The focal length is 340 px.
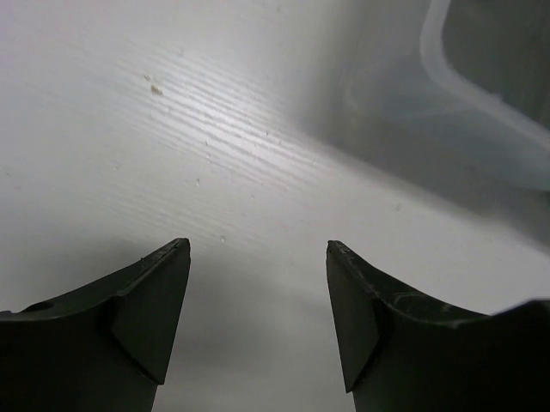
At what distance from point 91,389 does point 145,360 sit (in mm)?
28

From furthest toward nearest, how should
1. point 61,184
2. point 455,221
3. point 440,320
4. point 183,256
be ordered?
1. point 455,221
2. point 61,184
3. point 183,256
4. point 440,320

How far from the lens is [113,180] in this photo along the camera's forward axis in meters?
0.211

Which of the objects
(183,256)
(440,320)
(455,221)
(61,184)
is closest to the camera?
(440,320)

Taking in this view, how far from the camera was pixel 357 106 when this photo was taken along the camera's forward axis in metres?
0.254

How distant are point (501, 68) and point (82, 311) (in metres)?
0.354

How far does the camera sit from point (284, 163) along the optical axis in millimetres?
242

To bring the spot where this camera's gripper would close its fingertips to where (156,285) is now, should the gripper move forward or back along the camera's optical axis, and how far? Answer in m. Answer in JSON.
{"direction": "back", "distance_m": 0.041}

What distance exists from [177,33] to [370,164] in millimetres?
165

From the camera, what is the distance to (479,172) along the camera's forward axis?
0.291m

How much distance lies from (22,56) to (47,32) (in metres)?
0.020

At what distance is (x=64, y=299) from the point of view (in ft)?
0.264

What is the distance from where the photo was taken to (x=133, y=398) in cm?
9.1

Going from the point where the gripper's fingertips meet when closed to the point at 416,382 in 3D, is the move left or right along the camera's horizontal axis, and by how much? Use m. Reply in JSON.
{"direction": "right", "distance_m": 0.033}

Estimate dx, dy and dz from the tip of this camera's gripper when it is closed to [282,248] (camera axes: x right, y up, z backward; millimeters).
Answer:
(15, -12, -97)

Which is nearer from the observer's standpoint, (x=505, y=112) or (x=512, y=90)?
(x=505, y=112)

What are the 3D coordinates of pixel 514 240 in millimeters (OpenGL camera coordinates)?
(228, -29, -309)

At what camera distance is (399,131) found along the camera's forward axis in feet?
0.870

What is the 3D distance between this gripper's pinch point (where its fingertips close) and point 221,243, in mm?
89

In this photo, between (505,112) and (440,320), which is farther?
(505,112)

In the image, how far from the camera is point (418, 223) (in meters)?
0.278

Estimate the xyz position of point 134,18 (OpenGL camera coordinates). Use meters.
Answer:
(-0.083, 0.118, -0.207)

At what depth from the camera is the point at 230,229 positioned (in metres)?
0.234

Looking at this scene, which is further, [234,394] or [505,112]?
[234,394]

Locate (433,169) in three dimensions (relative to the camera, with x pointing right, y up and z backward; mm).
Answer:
(136, 33, -277)

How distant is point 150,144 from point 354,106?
149 mm

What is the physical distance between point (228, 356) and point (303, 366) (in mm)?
61
